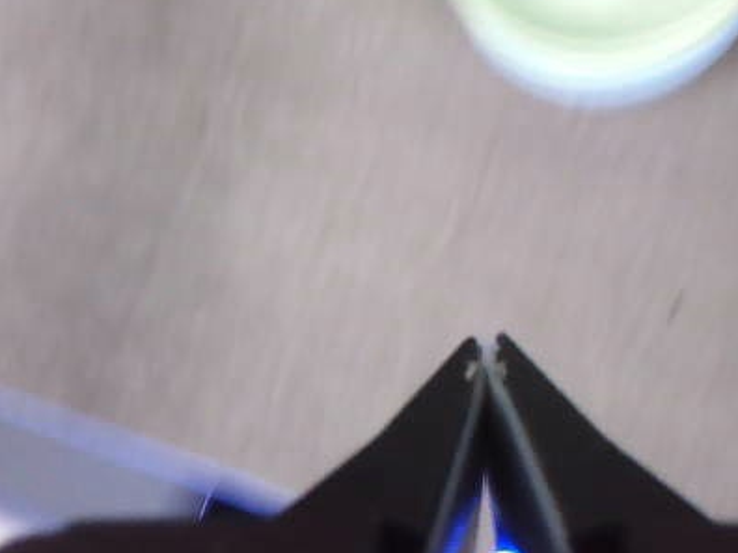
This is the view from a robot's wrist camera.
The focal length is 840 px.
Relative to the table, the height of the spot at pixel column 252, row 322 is 0 mm.
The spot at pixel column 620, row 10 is 18 mm above the table.
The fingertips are 249 mm off the table.
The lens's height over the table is 383 mm.
